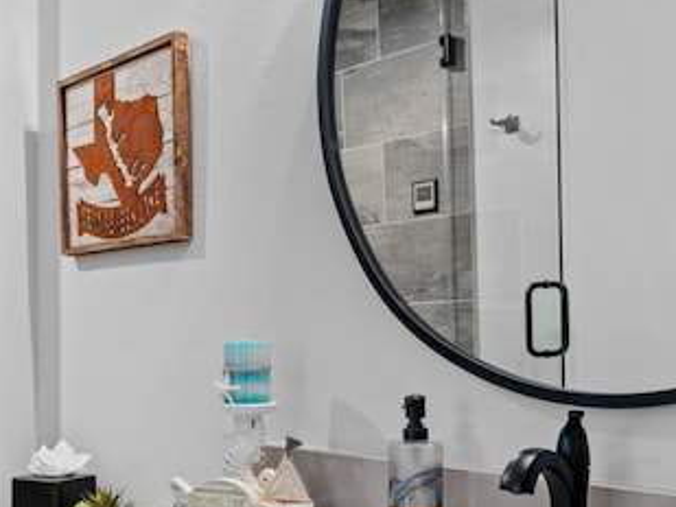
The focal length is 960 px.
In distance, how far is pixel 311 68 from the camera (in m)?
1.46

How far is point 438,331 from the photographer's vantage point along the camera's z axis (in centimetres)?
123

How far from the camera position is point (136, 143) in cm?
174

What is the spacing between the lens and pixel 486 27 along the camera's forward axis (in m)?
1.22

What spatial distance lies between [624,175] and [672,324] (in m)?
0.17

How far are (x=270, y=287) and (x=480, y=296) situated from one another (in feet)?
1.35

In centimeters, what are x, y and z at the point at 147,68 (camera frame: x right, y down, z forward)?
(-34, -33, 173)

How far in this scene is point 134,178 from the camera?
5.72ft

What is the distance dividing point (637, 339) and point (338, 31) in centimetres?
63

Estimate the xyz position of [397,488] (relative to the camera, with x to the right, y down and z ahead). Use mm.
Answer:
(69, 278, 1125)

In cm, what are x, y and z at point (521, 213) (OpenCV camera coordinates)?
(22, -5, 116)

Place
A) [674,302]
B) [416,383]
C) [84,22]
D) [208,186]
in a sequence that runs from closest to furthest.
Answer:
[674,302], [416,383], [208,186], [84,22]

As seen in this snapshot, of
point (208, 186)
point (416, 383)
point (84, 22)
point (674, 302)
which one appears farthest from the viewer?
point (84, 22)

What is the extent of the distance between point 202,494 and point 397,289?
15.8 inches

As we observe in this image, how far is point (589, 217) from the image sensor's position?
3.60 feet

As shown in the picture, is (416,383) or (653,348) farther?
(416,383)

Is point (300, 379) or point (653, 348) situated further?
point (300, 379)

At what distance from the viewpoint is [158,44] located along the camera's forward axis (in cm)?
169

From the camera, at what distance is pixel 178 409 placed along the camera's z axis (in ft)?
5.40

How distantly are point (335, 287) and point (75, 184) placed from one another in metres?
0.73

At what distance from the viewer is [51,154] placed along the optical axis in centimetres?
200

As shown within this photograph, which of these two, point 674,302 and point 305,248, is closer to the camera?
point 674,302

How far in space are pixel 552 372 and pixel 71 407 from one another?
3.72 ft
